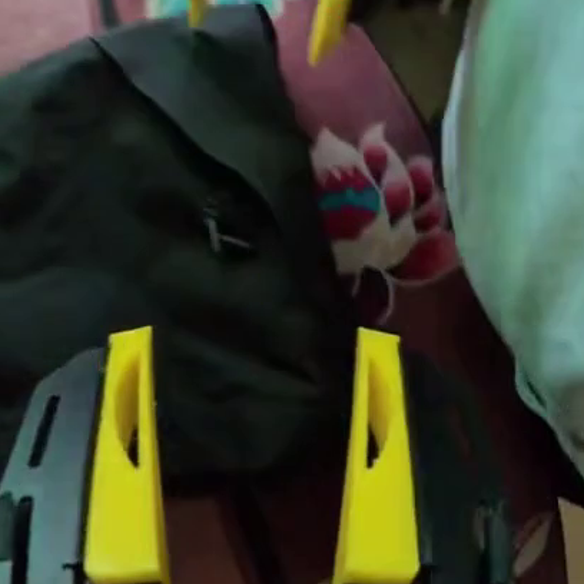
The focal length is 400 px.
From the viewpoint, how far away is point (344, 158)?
27.1 cm

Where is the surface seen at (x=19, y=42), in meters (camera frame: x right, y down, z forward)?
(-0.272, -0.269, 0.314)

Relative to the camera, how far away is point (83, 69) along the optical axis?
225 millimetres

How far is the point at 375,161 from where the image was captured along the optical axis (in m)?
0.270

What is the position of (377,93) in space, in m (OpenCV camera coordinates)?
(0.065, -0.149, 0.283)

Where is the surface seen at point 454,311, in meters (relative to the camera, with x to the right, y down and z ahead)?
(0.106, 0.011, 0.251)

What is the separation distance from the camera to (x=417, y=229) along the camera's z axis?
26.1 cm

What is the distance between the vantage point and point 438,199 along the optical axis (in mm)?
266

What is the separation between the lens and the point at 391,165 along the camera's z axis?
0.886ft

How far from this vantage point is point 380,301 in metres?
0.251

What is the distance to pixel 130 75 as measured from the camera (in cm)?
22.8

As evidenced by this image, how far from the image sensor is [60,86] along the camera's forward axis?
8.71 inches
